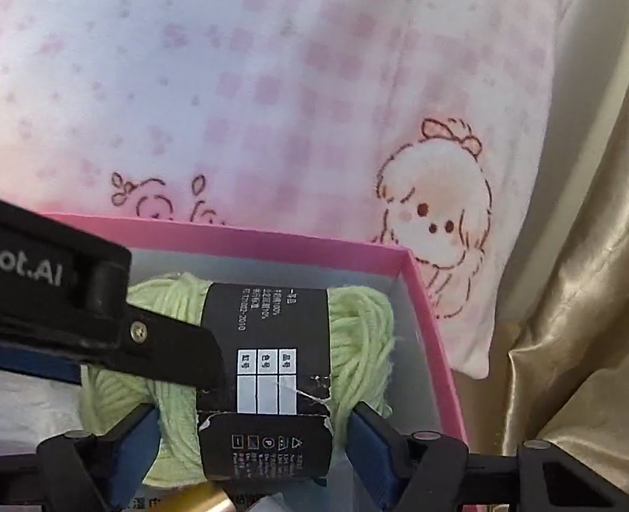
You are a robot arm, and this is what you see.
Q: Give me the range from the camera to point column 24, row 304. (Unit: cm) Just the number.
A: 7
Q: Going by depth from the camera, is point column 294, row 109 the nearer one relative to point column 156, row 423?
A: no
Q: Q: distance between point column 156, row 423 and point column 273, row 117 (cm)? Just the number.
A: 20
